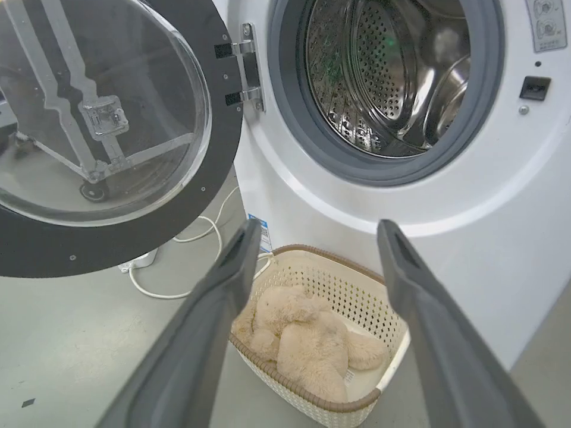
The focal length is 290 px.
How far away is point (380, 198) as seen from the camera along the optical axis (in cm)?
45.3

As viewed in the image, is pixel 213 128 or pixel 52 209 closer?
pixel 52 209

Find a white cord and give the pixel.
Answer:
(193, 238)

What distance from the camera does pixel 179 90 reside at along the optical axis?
44.9 centimetres

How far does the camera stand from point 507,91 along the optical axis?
274mm

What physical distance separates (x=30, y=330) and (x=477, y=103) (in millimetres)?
995

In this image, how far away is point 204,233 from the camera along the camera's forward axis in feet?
3.100

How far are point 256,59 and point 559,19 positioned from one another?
15.96 inches

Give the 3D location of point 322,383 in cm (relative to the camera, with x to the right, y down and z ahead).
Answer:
(5.5, 25.2, 43.1)

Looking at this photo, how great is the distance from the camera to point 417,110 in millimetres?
692

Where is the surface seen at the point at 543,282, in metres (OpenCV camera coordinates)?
(0.308, 0.083, 0.318)

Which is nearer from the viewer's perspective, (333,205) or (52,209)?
(52,209)

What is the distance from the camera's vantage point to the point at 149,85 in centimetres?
42.0

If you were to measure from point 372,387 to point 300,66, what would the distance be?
22.03 inches

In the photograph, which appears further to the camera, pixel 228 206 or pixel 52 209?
pixel 228 206

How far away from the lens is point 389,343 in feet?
1.706

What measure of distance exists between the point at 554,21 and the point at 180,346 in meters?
0.361

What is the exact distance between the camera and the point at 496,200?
32.0 cm
